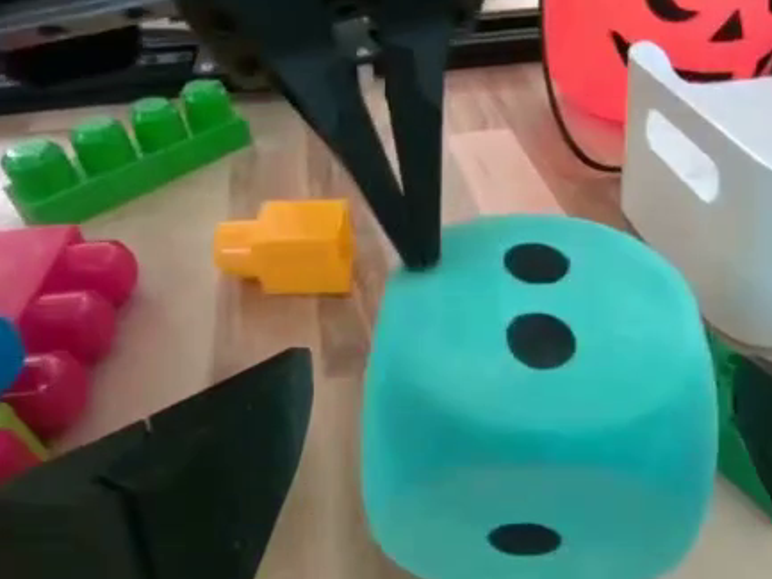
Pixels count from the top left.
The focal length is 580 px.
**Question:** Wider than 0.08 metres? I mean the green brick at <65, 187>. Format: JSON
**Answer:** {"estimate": false}

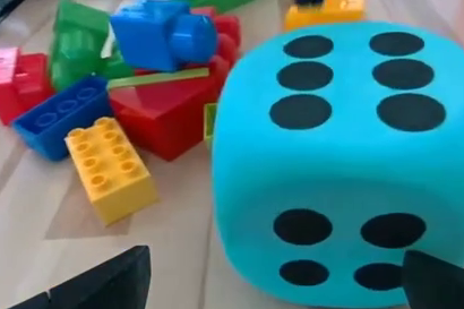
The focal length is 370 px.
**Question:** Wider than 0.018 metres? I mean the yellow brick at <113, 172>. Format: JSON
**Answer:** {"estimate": true}

